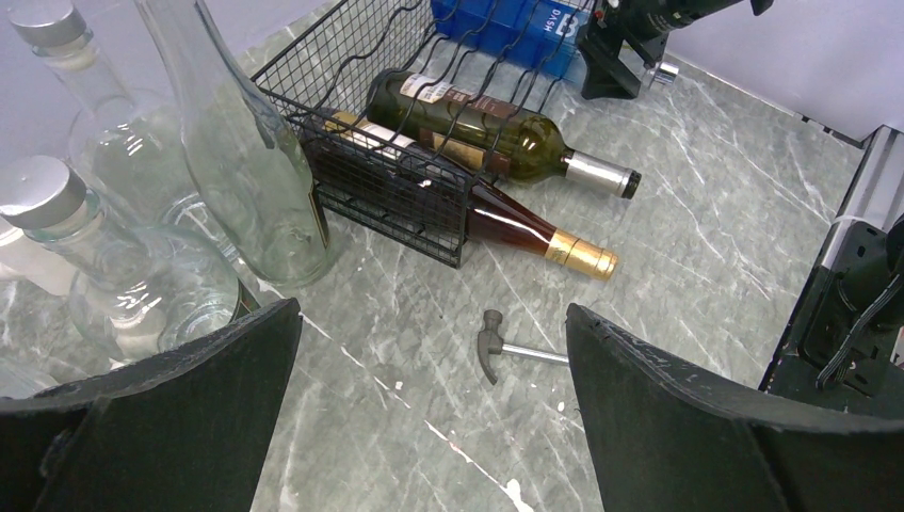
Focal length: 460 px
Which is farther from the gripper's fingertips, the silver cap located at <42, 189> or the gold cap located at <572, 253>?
The gold cap.
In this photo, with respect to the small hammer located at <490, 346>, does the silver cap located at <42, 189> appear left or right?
Left.
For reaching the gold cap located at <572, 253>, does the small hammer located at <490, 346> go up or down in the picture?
Up.
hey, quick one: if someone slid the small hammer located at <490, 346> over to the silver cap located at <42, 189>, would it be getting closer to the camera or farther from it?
Closer.
